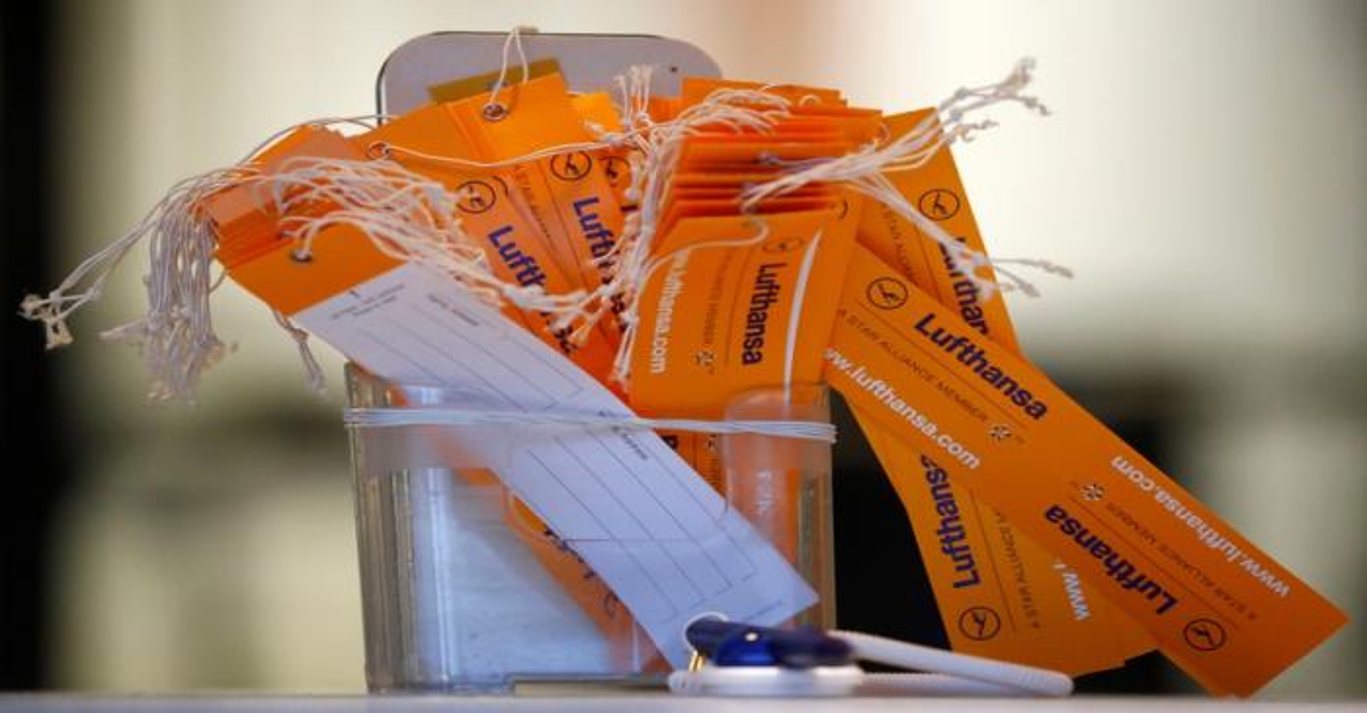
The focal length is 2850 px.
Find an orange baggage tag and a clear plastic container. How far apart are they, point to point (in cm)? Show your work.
Orange baggage tag: at (1008, 551), depth ≈ 82.0 cm
Clear plastic container: at (514, 565), depth ≈ 77.0 cm
Gap in the image plane ≈ 13.9 cm
Depth gap = 82.0 - 77.0 = 5.0 cm
Straight-line distance = √(gap in the image plane² + depth gap²) = √(13.9² + 5.0²) = 14.8 cm
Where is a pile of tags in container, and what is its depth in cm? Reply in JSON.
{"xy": [717, 319], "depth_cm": 77.0}
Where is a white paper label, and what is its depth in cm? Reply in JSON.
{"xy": [571, 465], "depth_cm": 76.8}
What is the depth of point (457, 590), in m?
0.765
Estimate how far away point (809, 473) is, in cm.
78.2
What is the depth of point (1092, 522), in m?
0.801
